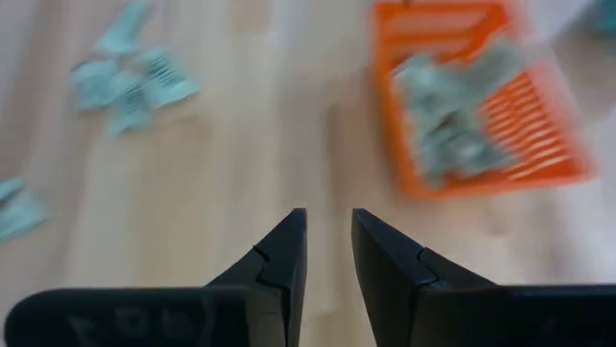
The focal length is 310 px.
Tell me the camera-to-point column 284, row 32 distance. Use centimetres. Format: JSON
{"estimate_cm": 28}
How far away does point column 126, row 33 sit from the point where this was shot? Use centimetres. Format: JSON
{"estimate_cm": 27}
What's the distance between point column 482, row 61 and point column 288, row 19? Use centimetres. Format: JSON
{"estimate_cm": 17}
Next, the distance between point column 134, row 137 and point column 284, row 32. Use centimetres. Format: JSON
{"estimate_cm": 16}
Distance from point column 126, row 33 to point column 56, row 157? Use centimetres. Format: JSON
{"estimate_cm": 12}
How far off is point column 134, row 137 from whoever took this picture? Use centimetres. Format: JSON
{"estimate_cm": 24}
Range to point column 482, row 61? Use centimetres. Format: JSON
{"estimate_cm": 24}
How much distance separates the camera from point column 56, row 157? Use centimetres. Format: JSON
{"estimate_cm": 23}
